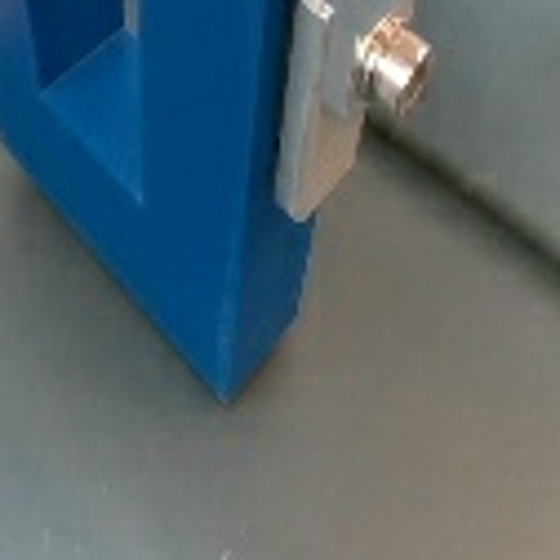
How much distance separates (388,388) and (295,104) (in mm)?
86

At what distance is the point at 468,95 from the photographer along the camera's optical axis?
0.223 metres

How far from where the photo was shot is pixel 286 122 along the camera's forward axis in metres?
0.135

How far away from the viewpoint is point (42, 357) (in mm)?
190

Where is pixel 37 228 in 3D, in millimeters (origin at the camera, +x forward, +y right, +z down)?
(210, -75, -12)

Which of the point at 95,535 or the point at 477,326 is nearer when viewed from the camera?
the point at 95,535

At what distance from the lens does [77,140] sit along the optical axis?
0.607 ft

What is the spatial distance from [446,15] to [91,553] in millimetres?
160

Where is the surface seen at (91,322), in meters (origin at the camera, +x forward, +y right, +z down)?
(0.196, -0.054, 0.009)

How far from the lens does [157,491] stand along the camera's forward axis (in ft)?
0.578

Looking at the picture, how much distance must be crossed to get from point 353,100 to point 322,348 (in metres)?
0.086

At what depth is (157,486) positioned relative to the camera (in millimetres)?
177

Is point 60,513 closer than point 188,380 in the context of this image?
Yes

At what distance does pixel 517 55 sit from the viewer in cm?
21.8

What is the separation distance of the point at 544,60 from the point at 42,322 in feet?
0.522

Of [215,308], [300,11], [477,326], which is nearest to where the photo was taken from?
[300,11]

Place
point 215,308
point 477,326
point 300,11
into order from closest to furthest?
point 300,11 < point 215,308 < point 477,326

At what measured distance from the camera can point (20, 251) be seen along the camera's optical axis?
0.205m

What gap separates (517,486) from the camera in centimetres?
18.9

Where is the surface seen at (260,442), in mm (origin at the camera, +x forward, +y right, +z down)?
(186, -6, 32)

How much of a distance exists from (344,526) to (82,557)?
0.065m

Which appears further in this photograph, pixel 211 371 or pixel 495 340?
pixel 495 340

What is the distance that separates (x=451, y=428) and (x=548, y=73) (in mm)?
86
